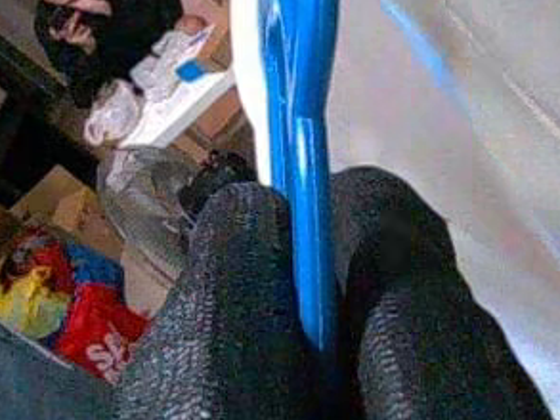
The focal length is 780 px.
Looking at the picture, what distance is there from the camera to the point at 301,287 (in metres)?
0.07

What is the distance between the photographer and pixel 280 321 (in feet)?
0.22

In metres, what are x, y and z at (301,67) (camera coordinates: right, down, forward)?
(0.002, -0.014, 0.074)

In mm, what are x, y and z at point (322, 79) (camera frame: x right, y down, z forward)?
(4, -13, 75)

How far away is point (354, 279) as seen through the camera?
0.246 feet

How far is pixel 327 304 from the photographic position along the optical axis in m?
0.07

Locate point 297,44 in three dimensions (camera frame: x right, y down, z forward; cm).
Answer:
(0.2, -1.6, 7.5)

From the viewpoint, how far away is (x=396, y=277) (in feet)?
0.24

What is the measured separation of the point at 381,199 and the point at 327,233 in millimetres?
12

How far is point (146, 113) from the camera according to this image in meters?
1.85

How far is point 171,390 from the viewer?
63mm

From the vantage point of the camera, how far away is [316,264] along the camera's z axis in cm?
7.2

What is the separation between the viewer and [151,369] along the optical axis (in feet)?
0.22
